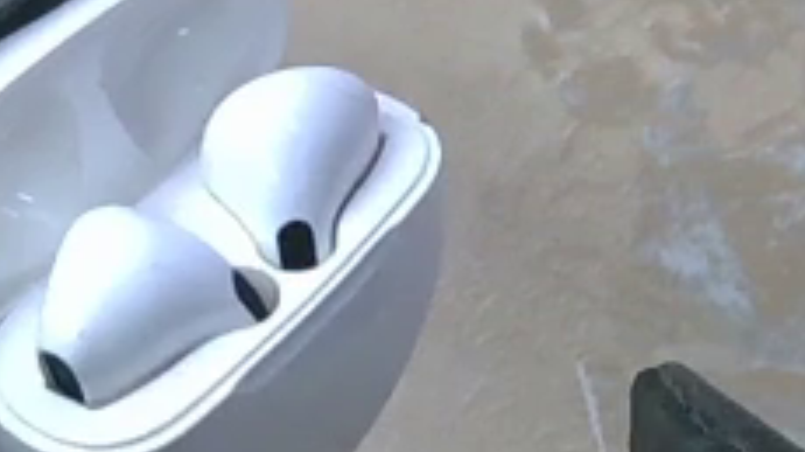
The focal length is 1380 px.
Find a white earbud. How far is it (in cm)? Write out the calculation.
Pixel: (292, 141)
Opposite edges: (210, 120), (355, 190)
Apparent size = √((355 - 210)² + (190 - 120)²) = 161 px
Actual size ≈ 1.4 cm
Depth = focal length · actual size / apparent size = 1380 · 1.4 / 161 = 12.0 cm
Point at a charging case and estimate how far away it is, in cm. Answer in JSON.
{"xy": [82, 110], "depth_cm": 11.4}
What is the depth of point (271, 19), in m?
0.128
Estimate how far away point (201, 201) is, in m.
0.119
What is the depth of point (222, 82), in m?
0.125
